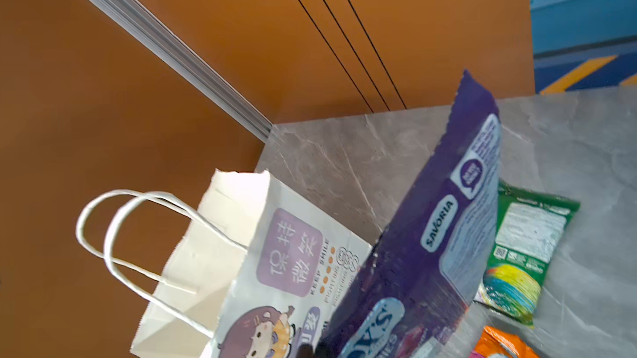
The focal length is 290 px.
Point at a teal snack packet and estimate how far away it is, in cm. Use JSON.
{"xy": [534, 216], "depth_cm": 36.0}
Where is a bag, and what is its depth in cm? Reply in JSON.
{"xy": [260, 267], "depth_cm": 27.3}
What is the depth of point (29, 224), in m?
0.499
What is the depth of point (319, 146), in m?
0.685
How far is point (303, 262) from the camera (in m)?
0.311
